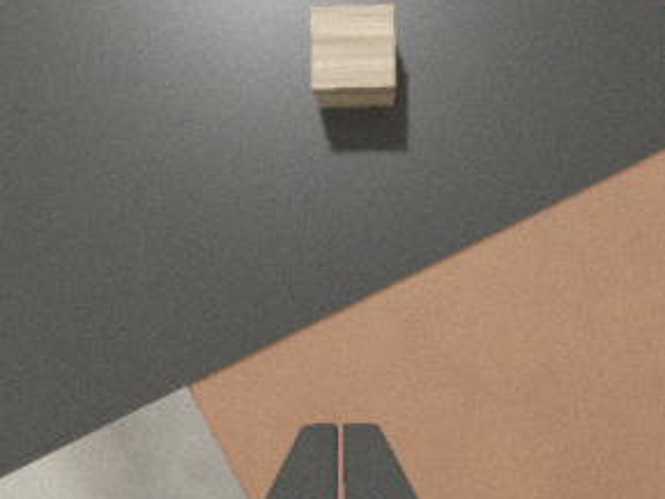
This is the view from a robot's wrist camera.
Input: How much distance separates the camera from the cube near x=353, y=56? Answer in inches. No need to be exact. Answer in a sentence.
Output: The estimated depth of the cube near x=353, y=56 from the camera is 16 in.
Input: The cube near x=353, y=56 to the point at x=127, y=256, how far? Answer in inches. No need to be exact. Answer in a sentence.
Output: The distance separating the cube near x=353, y=56 and the point at x=127, y=256 is roughly 7 in.
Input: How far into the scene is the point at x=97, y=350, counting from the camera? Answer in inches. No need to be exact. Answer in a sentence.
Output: From the lens, the point at x=97, y=350 is about 17 in away.
